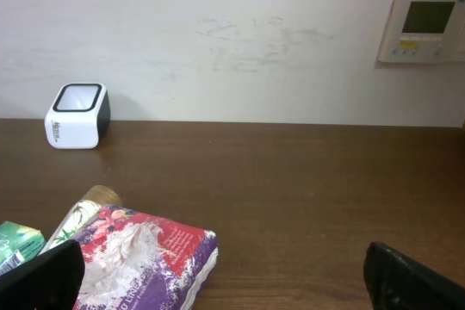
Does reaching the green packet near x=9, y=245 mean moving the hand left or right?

Left.

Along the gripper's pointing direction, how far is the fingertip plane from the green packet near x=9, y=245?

Approximately 5.3 in.

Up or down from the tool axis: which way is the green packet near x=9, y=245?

Down.

